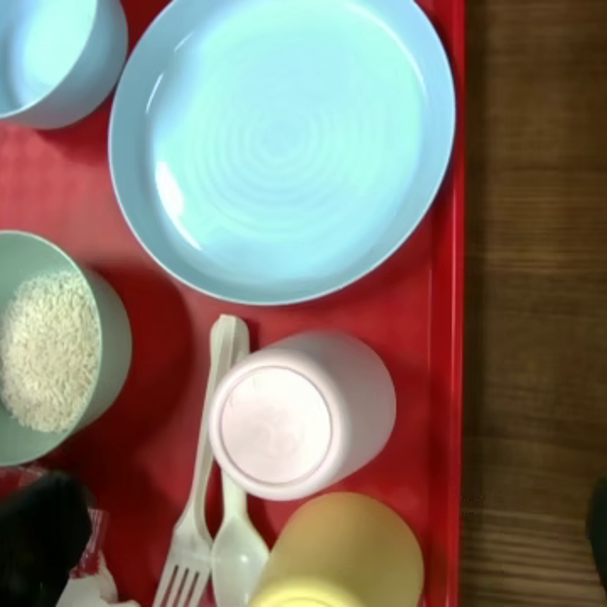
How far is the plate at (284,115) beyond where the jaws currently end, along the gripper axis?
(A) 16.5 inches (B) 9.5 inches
B
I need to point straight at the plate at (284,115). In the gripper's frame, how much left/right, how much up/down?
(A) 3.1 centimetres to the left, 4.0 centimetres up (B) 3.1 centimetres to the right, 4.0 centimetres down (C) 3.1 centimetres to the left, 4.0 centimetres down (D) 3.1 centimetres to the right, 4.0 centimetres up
A
